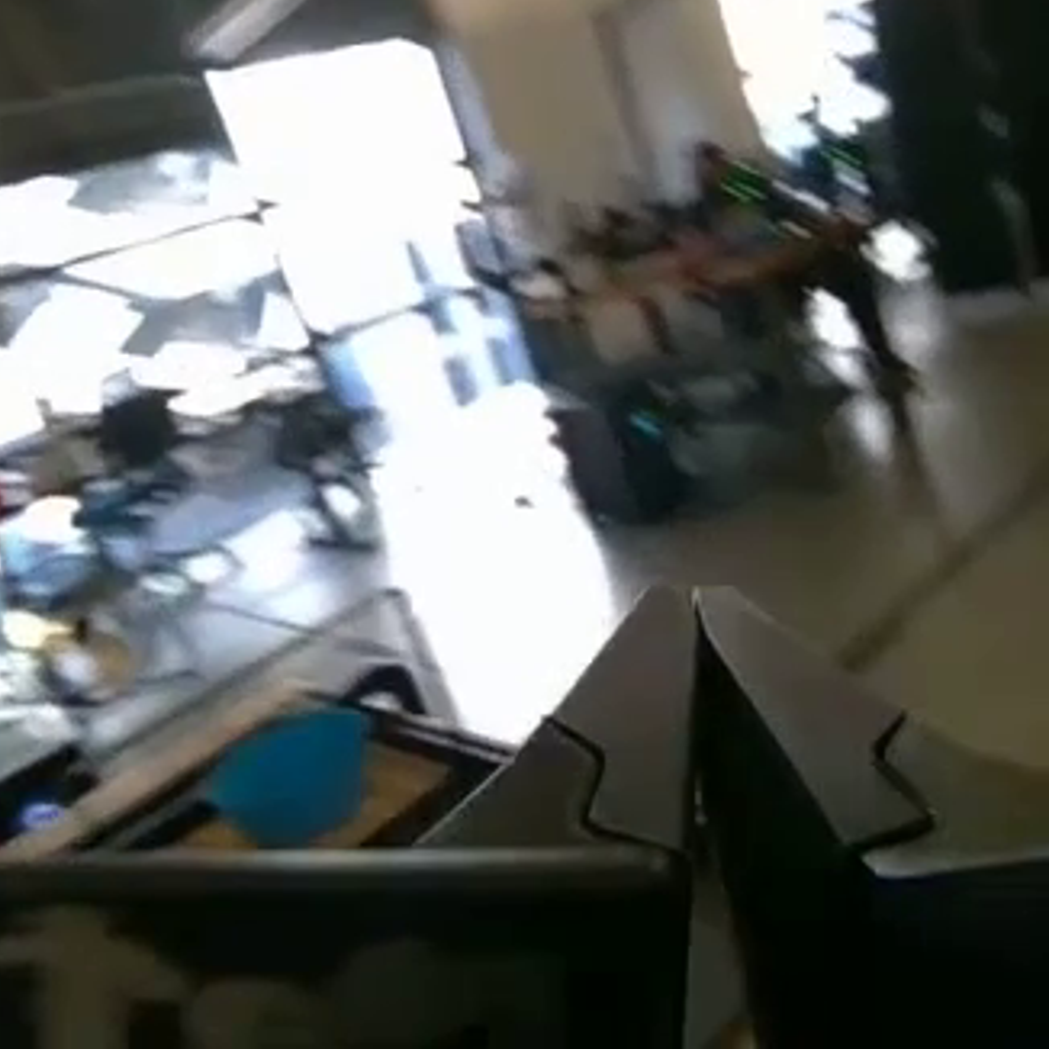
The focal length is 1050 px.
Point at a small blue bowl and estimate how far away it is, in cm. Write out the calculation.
Position in the image: (291, 770)
Opposite edges: (226, 816), (364, 746)
Apparent size = √((364 - 226)² + (816 - 746)²) = 155 px
Actual size ≈ 10.2 cm
Distance from the camera = focal length × actual size / apparent size = 1050 × 10.2 / 155 = 69.1 cm
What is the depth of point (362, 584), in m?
4.00
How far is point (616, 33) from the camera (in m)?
4.94
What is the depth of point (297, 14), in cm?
450.3
